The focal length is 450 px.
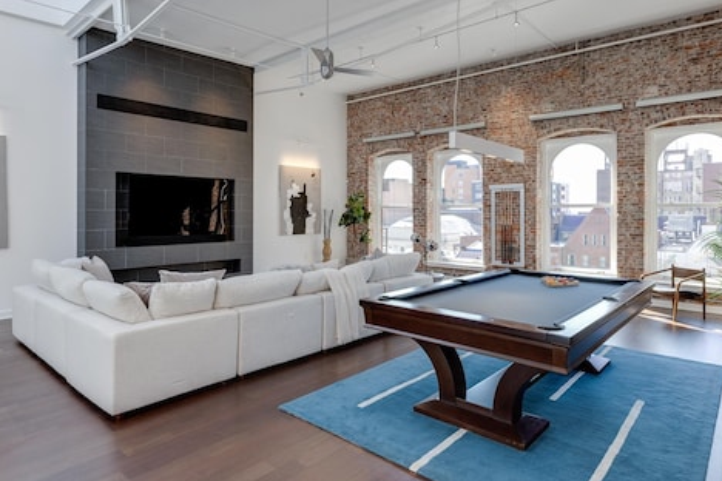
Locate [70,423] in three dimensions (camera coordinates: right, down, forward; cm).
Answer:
(-192, 120, 304)

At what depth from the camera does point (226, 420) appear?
3094mm

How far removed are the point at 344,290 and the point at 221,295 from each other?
1.32m

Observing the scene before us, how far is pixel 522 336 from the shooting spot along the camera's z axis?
2378 mm

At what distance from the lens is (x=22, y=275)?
5839 mm

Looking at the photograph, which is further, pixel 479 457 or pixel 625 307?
pixel 625 307

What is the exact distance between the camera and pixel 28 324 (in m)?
4.38

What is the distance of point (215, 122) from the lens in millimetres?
7366

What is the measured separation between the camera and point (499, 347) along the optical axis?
8.20 feet

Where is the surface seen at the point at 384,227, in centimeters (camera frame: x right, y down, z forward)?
(53, -31, 1013)

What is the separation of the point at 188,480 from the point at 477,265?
6803 millimetres

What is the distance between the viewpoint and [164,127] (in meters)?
6.77

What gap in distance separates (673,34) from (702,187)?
214 centimetres

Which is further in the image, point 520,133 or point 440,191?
point 440,191

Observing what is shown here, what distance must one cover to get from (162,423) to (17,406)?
3.80 feet

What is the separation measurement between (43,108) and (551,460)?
6.90 meters

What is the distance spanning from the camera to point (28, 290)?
4570 mm

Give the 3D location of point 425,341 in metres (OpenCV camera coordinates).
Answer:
(0.42, 0.65, 3.01)

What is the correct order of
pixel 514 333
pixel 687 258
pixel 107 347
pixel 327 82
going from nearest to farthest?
pixel 514 333 → pixel 107 347 → pixel 687 258 → pixel 327 82

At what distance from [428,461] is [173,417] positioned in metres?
1.74

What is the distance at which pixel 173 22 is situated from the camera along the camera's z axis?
594cm

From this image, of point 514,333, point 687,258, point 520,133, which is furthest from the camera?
point 520,133

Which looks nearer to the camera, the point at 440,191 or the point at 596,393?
the point at 596,393
